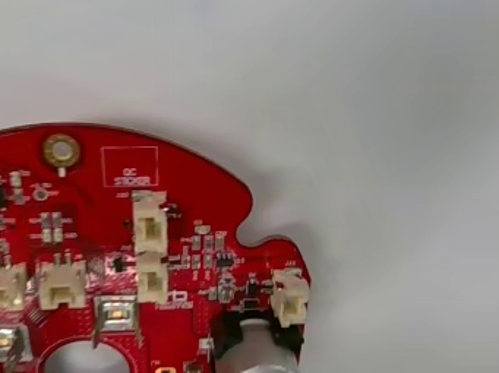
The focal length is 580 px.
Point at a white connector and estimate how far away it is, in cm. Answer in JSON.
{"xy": [289, 302], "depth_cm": 11.1}
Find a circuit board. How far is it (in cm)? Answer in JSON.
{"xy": [32, 243], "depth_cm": 10.4}
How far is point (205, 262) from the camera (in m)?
0.11
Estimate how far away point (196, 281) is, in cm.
11.3
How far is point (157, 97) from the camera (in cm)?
10.9
